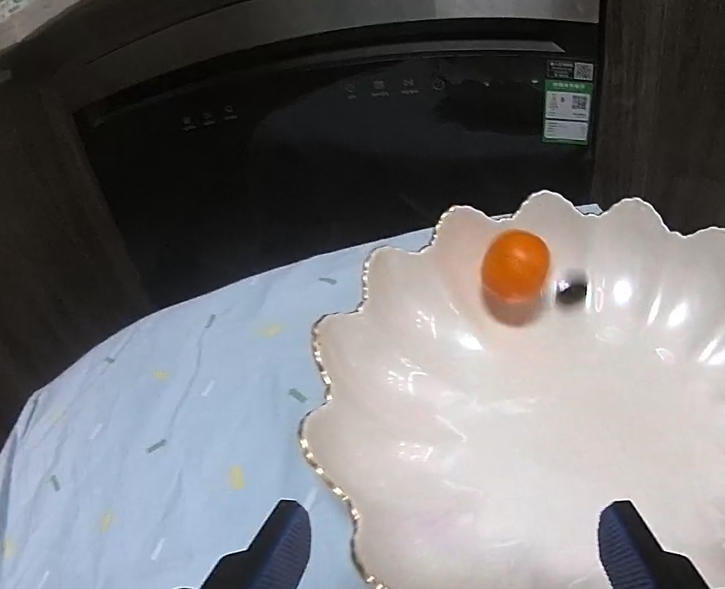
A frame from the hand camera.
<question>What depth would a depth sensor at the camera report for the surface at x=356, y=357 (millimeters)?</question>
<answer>From where the picture was taken, the surface at x=356, y=357 is about 237 millimetres away.</answer>
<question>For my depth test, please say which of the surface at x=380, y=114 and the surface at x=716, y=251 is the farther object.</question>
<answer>In terms of distance to the camera, between the surface at x=380, y=114 and the surface at x=716, y=251 the larger belongs to the surface at x=380, y=114.</answer>
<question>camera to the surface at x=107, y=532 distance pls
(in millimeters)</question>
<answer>The range from the camera to the surface at x=107, y=532 is 234 millimetres.</answer>
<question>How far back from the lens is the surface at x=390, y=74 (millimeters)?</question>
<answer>The range from the camera to the surface at x=390, y=74 is 419 millimetres.</answer>
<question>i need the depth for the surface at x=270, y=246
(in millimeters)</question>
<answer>The distance between the lens and the surface at x=270, y=246 is 585 millimetres.</answer>
